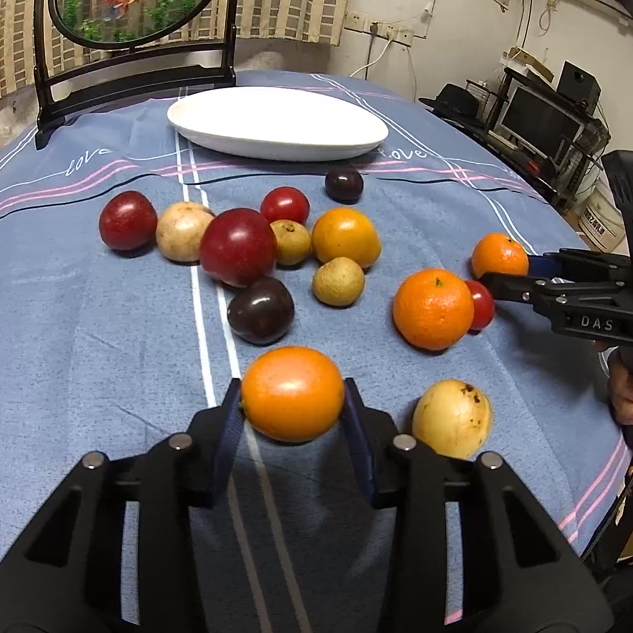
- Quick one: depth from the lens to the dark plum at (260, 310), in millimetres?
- ~130 mm
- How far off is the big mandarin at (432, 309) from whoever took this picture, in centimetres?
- ~13.1 cm
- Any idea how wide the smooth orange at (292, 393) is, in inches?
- ~1.5 in
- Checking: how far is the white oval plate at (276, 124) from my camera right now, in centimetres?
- ~31.5 cm
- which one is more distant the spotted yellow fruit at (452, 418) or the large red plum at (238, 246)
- The large red plum
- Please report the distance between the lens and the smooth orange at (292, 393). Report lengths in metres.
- ~0.097 m
